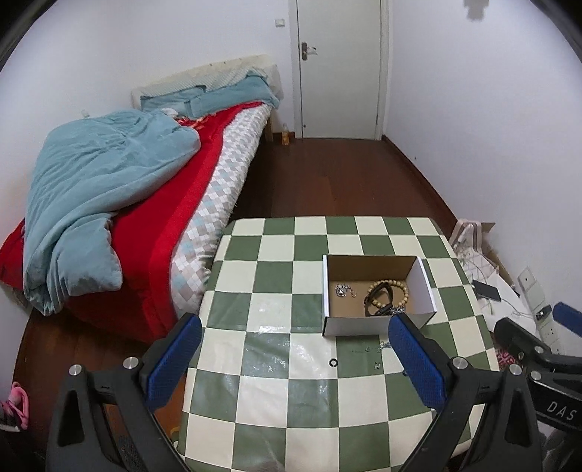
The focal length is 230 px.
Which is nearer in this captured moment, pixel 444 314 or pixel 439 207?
pixel 444 314

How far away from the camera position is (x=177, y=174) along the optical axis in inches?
27.47

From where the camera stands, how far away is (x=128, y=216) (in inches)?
20.62

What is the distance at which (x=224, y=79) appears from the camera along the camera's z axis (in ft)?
5.606

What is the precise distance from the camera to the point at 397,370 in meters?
0.288

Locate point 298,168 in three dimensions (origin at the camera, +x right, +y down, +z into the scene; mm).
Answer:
(58, -515, 1710)

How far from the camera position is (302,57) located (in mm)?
1649

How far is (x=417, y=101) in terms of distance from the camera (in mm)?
1341

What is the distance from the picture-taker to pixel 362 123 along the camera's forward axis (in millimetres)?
2093

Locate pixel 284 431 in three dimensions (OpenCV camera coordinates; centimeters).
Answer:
(-1.0, 27.1, 23.2)

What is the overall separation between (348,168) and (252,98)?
968 millimetres

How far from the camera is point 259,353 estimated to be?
0.327m

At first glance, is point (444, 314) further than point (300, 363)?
Yes

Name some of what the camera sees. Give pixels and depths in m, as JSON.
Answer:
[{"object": "desk", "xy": [277, 289], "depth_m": 0.419}]

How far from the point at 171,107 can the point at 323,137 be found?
5.074ft

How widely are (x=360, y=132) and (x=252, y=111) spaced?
1283mm

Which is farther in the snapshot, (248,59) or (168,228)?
(248,59)

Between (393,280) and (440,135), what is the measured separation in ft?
4.305
